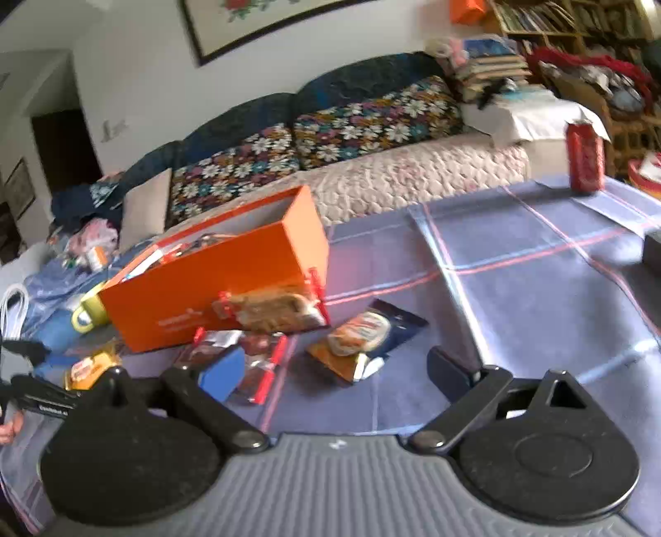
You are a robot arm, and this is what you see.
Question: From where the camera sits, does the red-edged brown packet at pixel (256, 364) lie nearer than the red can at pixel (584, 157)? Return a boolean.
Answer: true

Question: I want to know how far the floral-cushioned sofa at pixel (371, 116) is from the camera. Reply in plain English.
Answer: Seen from the camera, the floral-cushioned sofa at pixel (371, 116) lies at a depth of 1.265 m.

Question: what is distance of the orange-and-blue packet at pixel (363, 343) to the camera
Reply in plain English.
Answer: Seen from the camera, the orange-and-blue packet at pixel (363, 343) lies at a depth of 0.222 m.

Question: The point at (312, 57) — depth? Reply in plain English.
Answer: Seen from the camera, the point at (312, 57) lies at a depth of 1.457 m.

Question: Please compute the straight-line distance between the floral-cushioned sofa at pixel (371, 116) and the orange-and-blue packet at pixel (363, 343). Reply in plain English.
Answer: A string stretched from the floral-cushioned sofa at pixel (371, 116) to the orange-and-blue packet at pixel (363, 343) would measure 1.301 m.

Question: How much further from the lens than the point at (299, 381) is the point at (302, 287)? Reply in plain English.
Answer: Depth-wise, the point at (302, 287) exceeds the point at (299, 381) by 0.042 m.

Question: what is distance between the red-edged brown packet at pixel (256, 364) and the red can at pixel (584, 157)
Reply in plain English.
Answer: The straight-line distance between the red-edged brown packet at pixel (256, 364) and the red can at pixel (584, 157) is 0.512 m.

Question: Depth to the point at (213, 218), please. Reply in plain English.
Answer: The estimated depth of the point at (213, 218) from the camera is 0.440 m.

